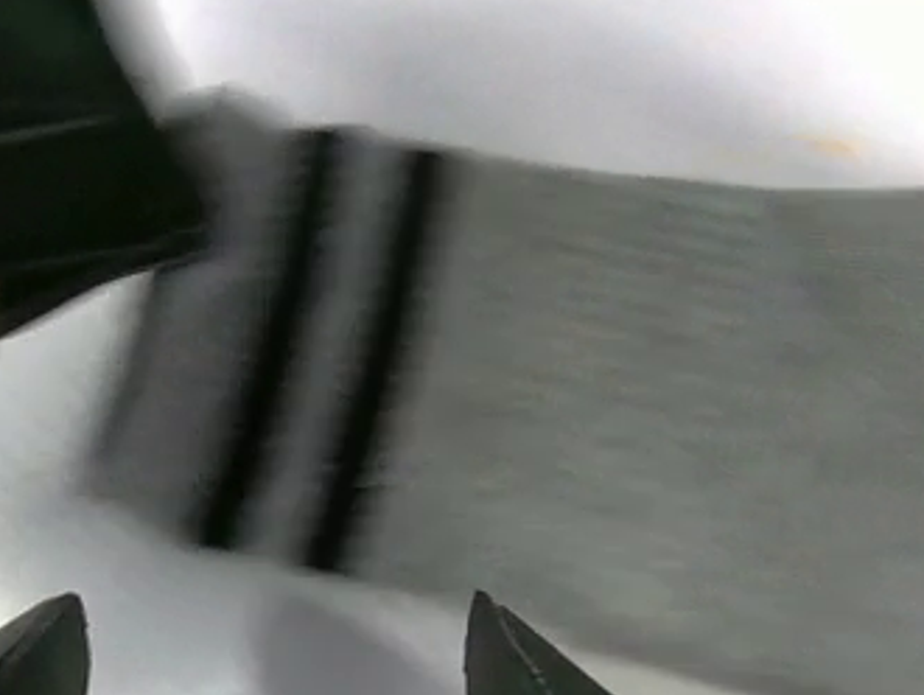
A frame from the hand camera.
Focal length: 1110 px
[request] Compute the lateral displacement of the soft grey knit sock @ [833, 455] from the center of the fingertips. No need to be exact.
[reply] Right: 0.09m
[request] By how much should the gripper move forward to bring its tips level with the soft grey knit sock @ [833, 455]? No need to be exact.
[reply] 0.04m
